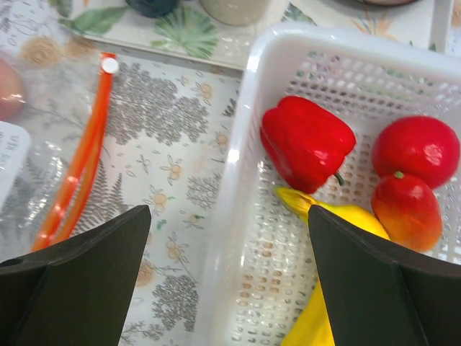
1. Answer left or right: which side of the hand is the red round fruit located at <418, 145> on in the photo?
right
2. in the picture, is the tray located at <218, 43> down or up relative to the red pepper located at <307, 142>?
up
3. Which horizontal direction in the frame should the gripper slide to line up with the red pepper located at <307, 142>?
right
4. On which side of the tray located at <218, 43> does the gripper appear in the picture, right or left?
right
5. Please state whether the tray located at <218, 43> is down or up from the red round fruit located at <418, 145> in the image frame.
up
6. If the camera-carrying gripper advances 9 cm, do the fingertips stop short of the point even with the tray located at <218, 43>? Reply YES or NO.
YES
